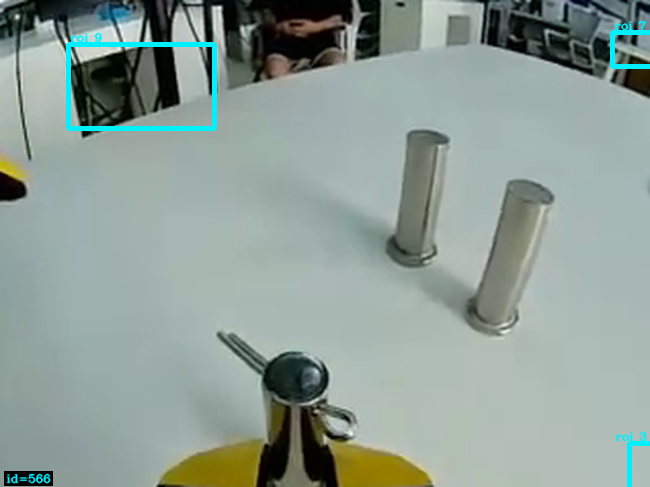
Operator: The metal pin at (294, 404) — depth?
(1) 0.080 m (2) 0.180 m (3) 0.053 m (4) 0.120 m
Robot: 1
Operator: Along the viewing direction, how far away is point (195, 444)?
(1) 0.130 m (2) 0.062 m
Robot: 1
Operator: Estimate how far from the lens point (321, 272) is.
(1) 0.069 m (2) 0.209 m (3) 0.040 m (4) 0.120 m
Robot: 2
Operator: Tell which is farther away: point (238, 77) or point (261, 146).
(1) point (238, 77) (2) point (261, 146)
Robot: 1
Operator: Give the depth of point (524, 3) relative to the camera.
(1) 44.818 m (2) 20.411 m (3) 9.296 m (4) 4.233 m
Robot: 4
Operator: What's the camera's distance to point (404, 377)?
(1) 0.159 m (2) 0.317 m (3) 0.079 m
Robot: 1
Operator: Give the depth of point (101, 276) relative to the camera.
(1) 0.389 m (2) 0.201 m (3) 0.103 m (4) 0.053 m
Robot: 2
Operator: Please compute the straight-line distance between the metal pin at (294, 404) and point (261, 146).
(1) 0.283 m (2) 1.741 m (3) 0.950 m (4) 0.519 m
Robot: 1
